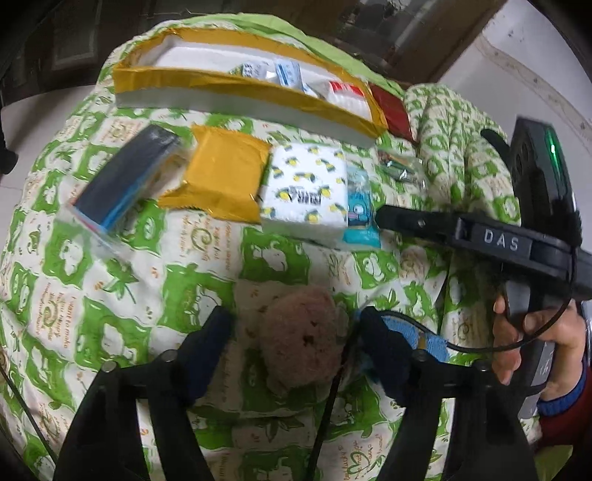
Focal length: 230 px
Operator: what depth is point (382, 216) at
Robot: approximately 15.9 centimetres
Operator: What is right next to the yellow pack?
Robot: A white pack with a lemon pattern is just to the right of it.
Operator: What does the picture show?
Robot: Several small packs and an open box lie on a green-and-white patterned quilt, with black gripper jaws around a fuzzy object in front and a hand holding a black device on the right.
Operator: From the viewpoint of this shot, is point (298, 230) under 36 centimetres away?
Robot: yes
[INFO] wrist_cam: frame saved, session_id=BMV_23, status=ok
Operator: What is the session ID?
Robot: BMV_23
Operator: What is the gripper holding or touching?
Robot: Its jaws are on either side of a fuzzy, pinkish-brown object, though it isn't clear whether they are gripping it.
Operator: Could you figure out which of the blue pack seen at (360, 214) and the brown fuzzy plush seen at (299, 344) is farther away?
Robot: the blue pack
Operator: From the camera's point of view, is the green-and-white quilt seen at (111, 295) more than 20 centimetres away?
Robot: no
